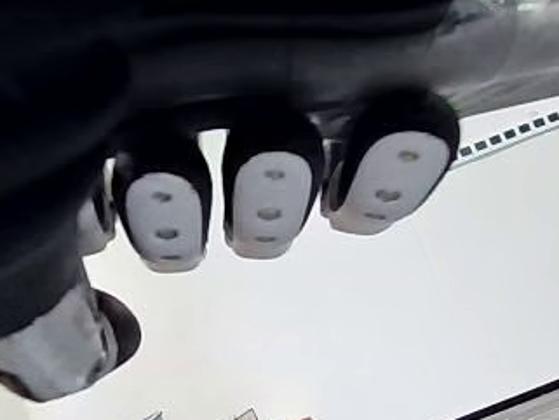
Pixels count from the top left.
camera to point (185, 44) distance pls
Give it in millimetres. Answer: About 73 mm.
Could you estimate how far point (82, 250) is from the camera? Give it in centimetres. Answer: About 8.0 cm.
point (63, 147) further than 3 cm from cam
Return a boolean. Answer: True
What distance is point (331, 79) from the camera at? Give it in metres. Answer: About 0.082 m.
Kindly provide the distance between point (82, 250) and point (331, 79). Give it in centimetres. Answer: About 4.6 cm.
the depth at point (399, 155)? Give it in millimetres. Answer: About 90 mm.
